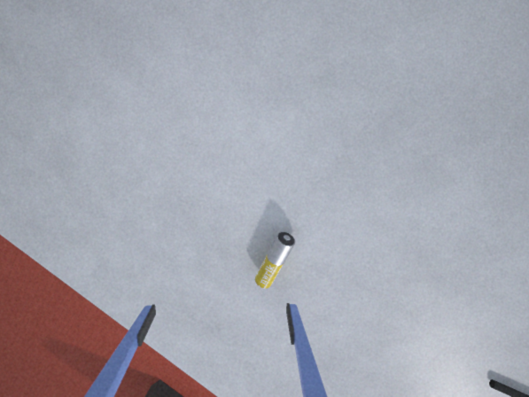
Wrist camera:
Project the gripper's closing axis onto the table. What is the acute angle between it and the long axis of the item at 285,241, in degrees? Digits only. 70
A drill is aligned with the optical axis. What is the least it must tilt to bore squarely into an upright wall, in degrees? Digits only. 56
